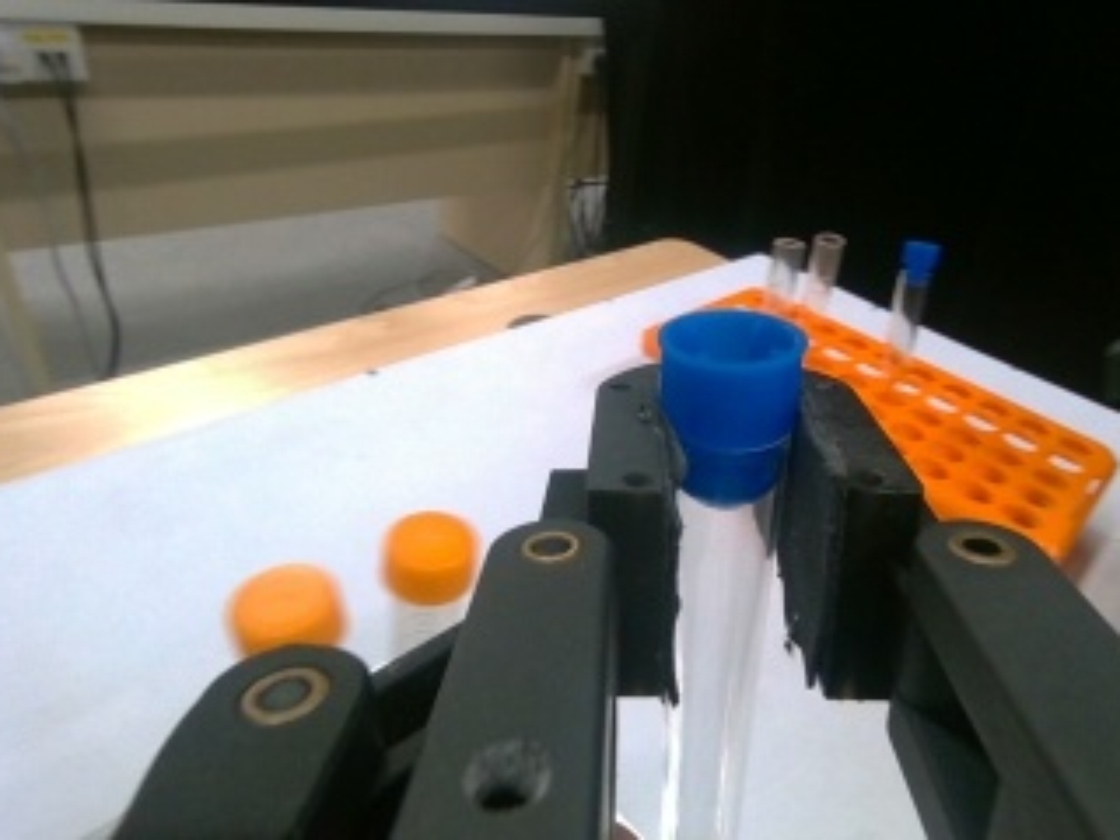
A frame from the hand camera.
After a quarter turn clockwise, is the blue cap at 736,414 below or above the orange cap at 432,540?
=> Below
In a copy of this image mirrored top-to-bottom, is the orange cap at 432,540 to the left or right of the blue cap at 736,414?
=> Left
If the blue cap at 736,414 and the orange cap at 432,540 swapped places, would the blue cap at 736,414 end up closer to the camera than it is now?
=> No
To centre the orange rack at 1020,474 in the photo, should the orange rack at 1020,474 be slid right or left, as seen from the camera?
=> Left
